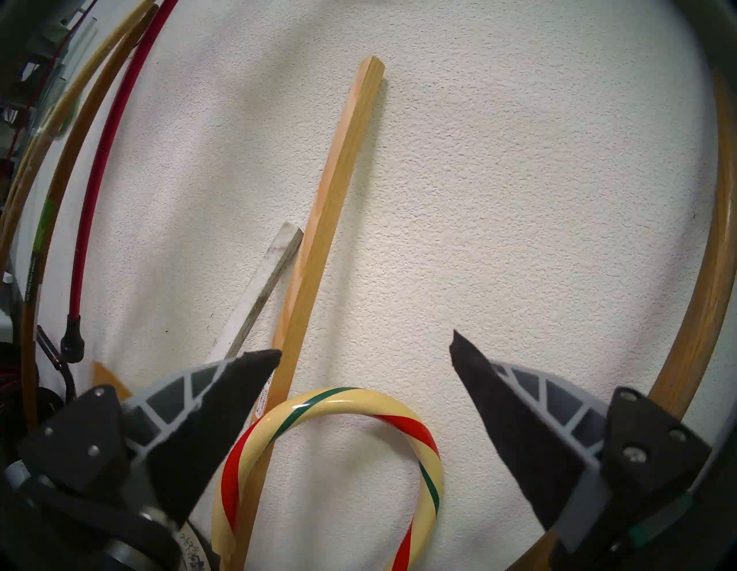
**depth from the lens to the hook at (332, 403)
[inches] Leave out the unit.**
8.6

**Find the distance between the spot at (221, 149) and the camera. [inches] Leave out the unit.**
12.7

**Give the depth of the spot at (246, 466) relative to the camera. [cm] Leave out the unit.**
20.1

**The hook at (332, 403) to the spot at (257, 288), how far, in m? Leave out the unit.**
0.127

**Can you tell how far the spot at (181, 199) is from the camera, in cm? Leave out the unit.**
34.1

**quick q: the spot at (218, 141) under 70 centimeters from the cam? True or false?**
true

